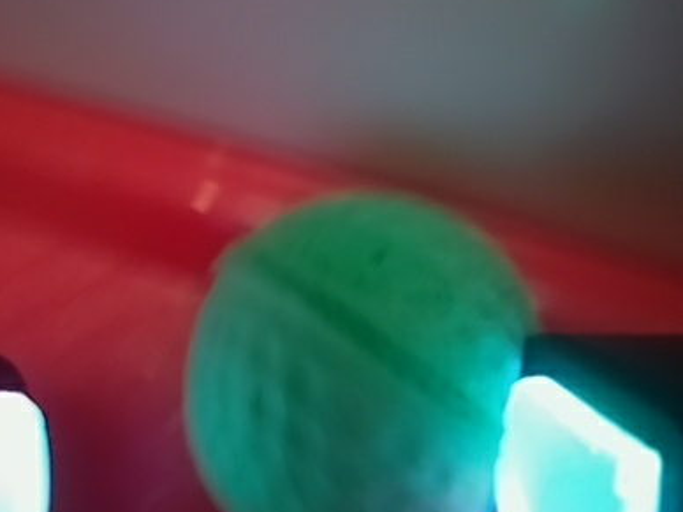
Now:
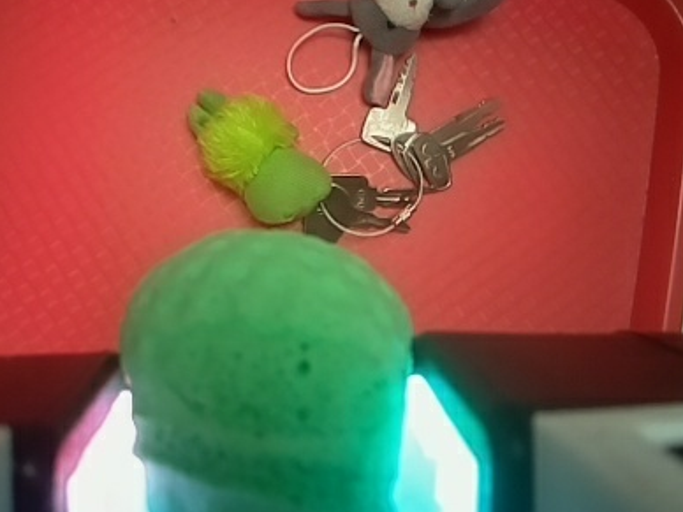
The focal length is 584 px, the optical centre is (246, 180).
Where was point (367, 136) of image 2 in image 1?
out of view
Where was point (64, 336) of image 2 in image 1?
out of view
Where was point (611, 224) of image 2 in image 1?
out of view
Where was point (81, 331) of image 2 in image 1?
out of view
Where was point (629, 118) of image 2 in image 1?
out of view
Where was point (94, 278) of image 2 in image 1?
out of view
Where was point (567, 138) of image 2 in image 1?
out of view
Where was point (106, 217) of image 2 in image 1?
out of view
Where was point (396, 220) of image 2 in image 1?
out of view
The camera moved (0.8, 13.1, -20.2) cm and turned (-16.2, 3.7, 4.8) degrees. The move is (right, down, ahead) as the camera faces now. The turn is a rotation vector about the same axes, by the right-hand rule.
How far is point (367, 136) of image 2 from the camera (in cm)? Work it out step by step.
Same point in image 1: out of view, so can't triangulate
Estimated depth ≈ 29.1 cm
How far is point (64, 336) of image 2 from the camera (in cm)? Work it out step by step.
Same point in image 1: out of view, so can't triangulate
Estimated depth ≈ 28.1 cm
